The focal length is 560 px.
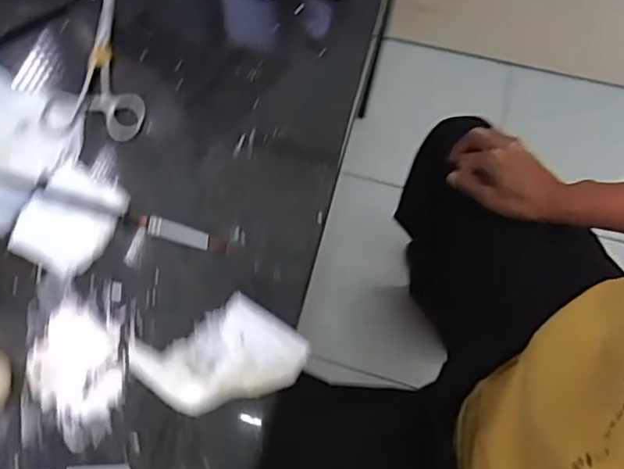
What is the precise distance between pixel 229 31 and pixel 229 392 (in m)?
0.28

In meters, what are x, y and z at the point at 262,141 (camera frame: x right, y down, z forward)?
(-0.035, -0.063, 0.375)

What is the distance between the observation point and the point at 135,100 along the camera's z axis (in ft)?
1.24

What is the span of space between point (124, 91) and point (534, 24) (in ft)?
3.88

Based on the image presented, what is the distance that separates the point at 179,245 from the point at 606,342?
9.94 inches

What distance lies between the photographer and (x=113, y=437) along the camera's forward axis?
29.5cm

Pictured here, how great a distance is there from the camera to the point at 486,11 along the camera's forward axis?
1.29 m

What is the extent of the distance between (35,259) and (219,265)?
113 mm

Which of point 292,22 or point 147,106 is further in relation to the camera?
point 292,22

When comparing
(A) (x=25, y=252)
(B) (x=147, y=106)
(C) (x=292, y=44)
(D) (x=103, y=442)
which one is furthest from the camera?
(C) (x=292, y=44)

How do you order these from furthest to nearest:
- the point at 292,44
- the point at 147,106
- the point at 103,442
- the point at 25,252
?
1. the point at 292,44
2. the point at 147,106
3. the point at 25,252
4. the point at 103,442

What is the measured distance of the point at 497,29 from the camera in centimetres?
132.7

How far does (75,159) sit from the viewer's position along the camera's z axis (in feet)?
1.17

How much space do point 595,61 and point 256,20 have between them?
1170 millimetres

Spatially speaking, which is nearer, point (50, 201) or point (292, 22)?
point (50, 201)

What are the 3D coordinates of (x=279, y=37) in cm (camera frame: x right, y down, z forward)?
(-2.8, -15.6, 44.4)

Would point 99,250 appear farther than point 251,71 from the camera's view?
No

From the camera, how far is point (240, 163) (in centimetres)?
37.1

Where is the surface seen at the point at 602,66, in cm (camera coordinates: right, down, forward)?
(65.3, -38.8, 137.4)

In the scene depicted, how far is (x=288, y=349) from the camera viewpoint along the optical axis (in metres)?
0.32

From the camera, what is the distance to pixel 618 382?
305mm

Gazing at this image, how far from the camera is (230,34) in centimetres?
42.9

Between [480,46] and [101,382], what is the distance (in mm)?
1284
